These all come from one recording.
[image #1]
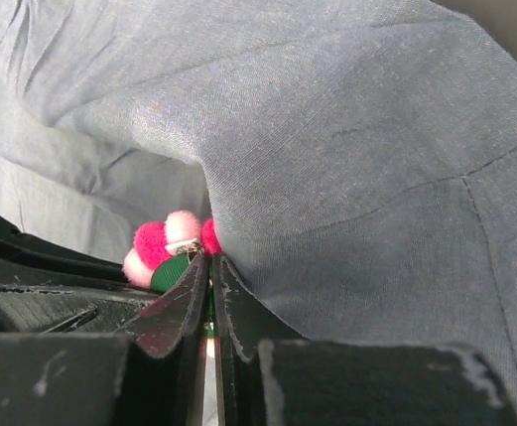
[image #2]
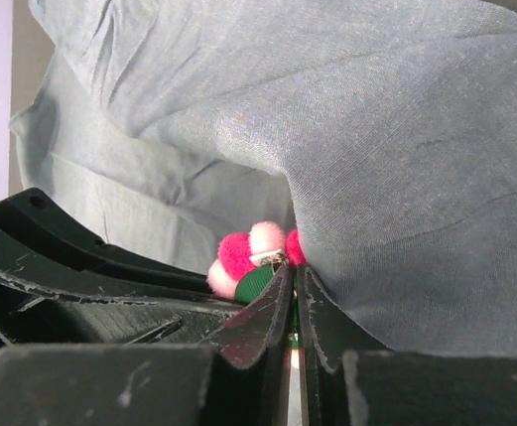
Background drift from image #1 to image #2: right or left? right
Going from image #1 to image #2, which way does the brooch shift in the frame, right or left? right
